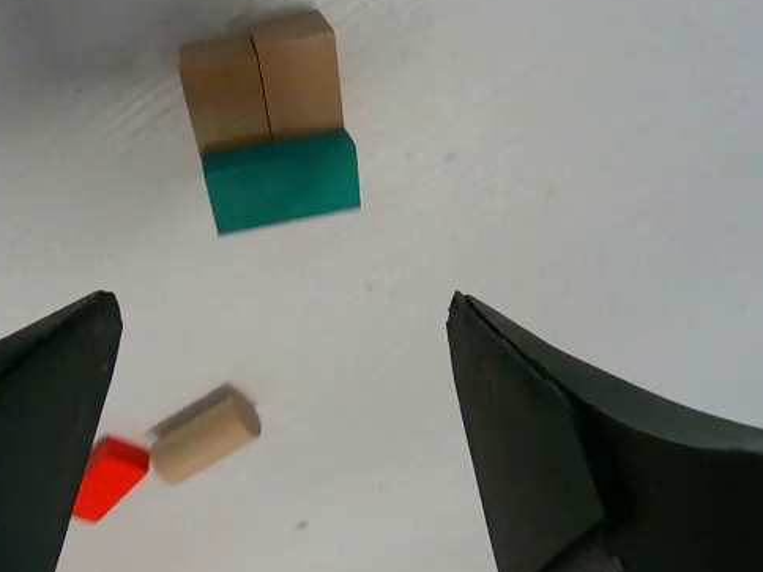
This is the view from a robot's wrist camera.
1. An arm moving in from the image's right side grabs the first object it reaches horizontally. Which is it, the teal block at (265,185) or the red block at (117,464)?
the teal block
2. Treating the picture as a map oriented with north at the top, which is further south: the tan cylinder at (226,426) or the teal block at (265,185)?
the tan cylinder
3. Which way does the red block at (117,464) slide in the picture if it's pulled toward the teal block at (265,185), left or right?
right
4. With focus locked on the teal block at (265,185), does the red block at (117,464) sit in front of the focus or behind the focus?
behind the focus
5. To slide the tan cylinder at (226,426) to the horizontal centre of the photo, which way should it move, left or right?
right
